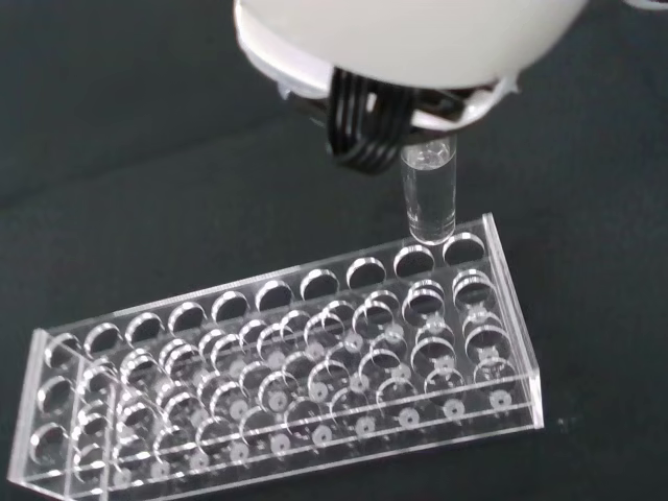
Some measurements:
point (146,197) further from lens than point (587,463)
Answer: yes
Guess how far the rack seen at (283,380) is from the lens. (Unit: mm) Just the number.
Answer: 365
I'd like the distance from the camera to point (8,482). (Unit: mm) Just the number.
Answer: 382
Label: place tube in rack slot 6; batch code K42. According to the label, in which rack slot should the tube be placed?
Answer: The tube should be placed in rack slot 6.
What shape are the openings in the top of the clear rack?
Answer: Round, like circles
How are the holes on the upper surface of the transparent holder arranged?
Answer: The holes are arranged in a regular grid of parallel rows.
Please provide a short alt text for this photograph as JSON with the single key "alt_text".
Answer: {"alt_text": "A white robotic gripper holds a clear tube near a transparent rack on a dark surface."}
